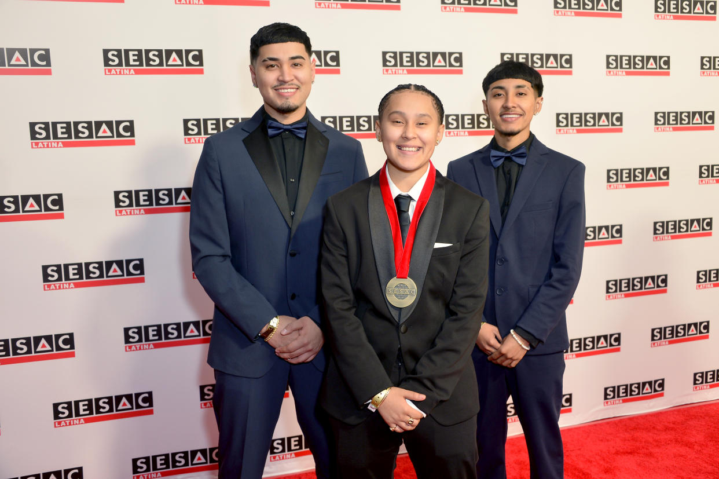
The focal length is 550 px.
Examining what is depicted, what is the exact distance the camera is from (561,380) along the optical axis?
7.93 ft

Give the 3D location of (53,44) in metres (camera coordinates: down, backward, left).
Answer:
(-1.05, -2.94, 1.64)

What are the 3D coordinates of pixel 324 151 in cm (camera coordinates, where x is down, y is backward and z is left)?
(-36, -222, 14)

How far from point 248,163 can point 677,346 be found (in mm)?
3630

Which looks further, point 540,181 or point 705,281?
point 705,281

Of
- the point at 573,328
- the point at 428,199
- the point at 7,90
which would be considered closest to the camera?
the point at 428,199

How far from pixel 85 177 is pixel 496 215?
2232mm

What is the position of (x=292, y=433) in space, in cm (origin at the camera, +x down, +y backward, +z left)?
(123, -348, 43)

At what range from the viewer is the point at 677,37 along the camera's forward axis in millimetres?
3908

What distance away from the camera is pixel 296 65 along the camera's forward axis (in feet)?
7.09

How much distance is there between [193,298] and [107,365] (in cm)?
60

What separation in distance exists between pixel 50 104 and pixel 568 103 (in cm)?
321

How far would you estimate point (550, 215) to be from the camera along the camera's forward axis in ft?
7.84

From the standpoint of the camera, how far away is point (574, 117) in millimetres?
3760

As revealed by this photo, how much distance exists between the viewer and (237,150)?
7.04 ft

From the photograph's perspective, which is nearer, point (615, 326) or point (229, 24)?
point (229, 24)

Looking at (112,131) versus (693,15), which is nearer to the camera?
(112,131)

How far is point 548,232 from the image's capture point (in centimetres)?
240

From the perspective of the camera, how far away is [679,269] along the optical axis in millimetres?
4059

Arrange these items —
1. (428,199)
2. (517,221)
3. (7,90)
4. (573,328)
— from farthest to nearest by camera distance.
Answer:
(573,328) > (7,90) > (517,221) > (428,199)

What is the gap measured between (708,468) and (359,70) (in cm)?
305

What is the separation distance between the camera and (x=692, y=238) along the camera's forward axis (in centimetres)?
405

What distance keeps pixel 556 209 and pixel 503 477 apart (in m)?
1.28
